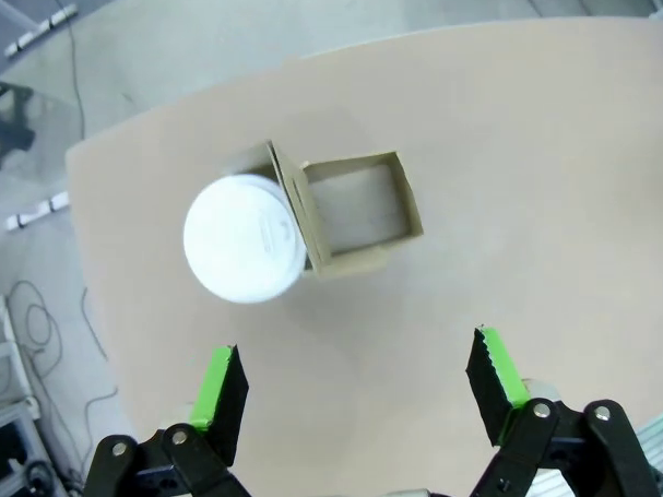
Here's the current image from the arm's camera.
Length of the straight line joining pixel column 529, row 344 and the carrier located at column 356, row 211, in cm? 26.2 centimetres
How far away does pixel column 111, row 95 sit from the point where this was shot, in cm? 138.6 centimetres
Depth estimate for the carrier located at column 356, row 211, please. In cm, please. 44.1 centimetres
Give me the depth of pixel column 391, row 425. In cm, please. 43.9 centimetres
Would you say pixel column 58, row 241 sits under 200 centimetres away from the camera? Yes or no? yes
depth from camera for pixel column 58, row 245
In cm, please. 142.3 centimetres
